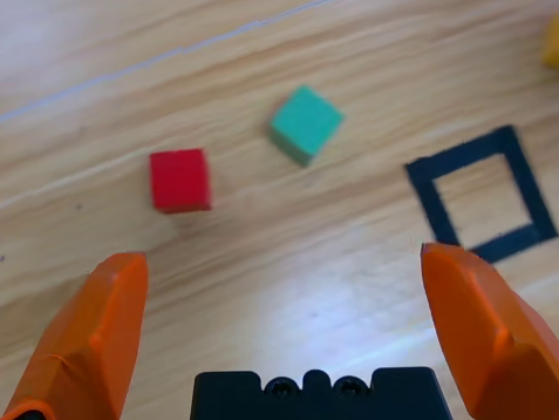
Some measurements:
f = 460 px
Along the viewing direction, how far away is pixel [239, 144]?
around 377 mm
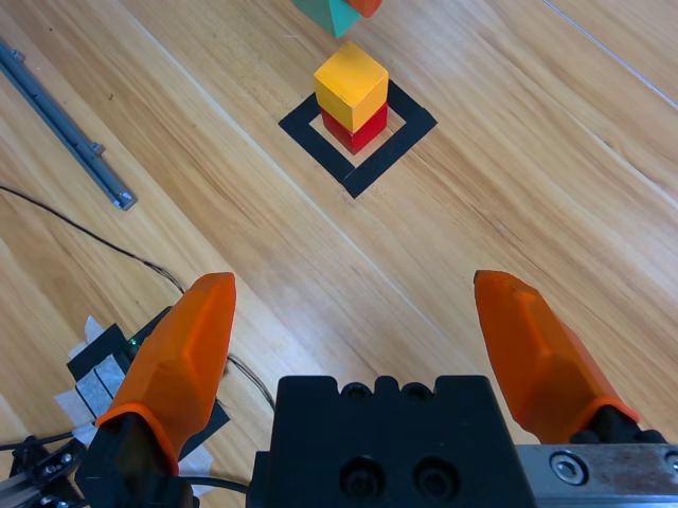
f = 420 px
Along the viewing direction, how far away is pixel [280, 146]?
around 378 mm
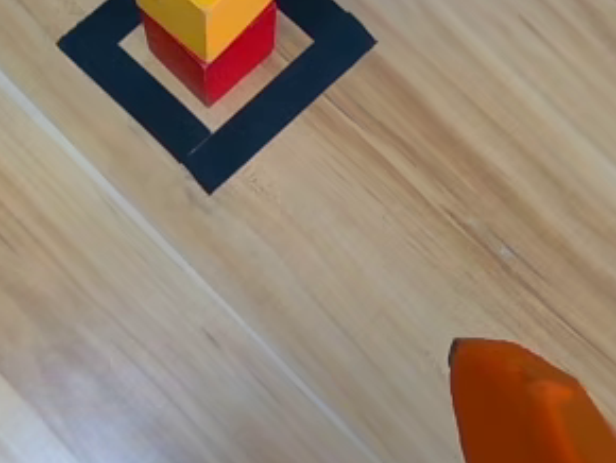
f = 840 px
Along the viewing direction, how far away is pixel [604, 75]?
around 394 mm
